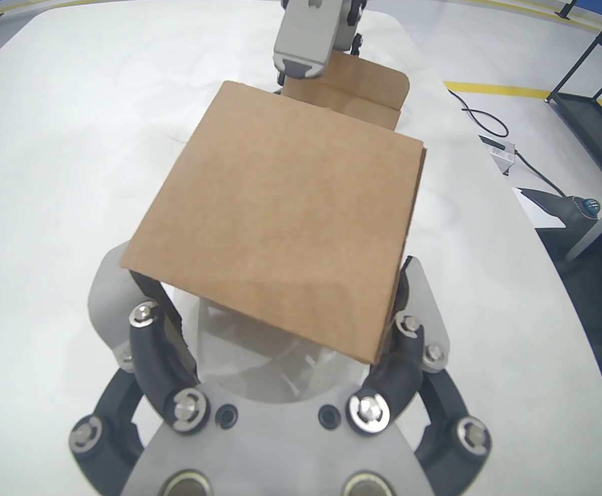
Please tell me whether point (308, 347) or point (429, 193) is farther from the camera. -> It would be point (429, 193).
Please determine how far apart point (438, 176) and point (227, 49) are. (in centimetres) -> Roughly 28.1 centimeters.
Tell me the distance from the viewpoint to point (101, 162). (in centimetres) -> It's roughly 17.7 centimeters from the lens.
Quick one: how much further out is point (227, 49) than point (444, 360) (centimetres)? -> Just about 19.3 centimeters.
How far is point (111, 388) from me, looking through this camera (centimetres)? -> It's 7.0 centimeters away.
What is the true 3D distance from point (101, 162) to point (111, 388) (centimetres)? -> I'd say 18.7 centimeters.
